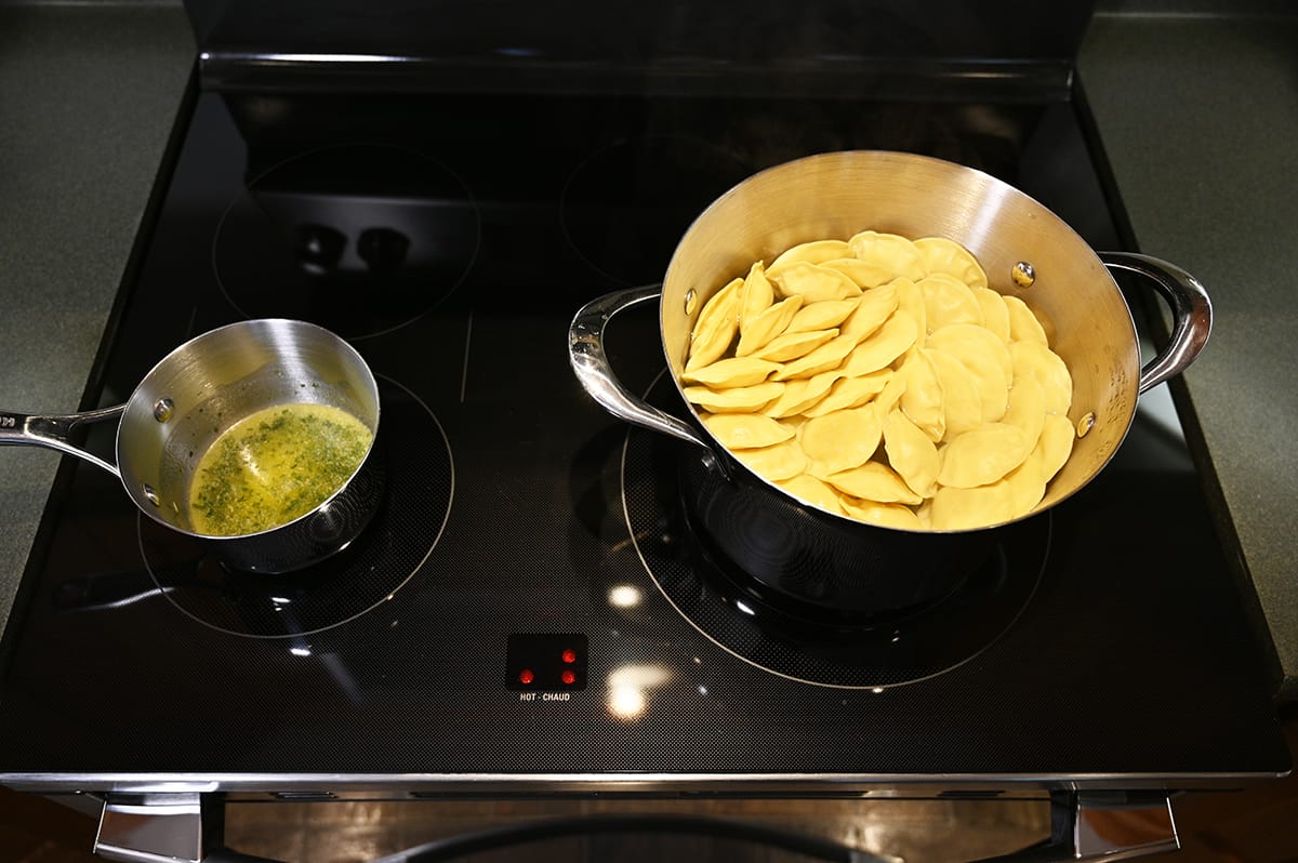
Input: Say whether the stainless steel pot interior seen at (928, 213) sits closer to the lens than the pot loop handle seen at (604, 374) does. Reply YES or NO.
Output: NO
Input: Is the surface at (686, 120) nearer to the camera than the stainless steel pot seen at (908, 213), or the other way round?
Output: stainless steel pot seen at (908, 213)
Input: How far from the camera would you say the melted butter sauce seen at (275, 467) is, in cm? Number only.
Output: 74.2
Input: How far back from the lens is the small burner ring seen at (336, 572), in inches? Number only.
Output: 28.3
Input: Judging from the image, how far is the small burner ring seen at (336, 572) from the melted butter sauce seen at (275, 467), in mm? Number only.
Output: 78
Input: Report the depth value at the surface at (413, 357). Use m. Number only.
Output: 0.805
